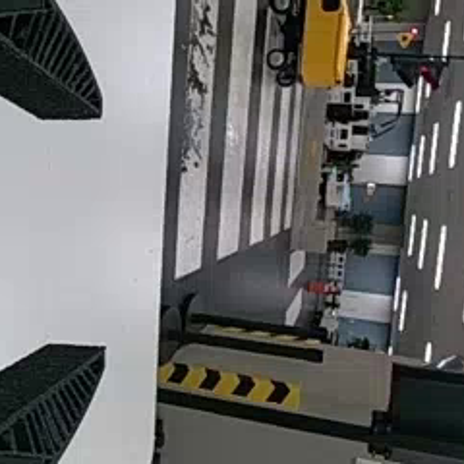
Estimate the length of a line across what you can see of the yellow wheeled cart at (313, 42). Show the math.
Physical span ≈ 60.8 cm
Opposite edges: (283, 41), (347, 45)
Span in pixels = √((347 − 283)² + (45 − 41)²) = 64 px
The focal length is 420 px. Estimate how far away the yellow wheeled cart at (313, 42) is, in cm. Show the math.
Depth = focal length × physical span / span in pixels = 420 × 60.8 / 64 = 399.0 cm
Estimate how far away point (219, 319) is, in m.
2.667
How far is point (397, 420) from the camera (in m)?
1.366
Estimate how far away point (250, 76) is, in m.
3.494
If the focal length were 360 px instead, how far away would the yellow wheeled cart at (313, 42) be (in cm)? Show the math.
Depth = focal length × physical span / span in pixels = 360 × 60.8 / 64 = 342.0 cm
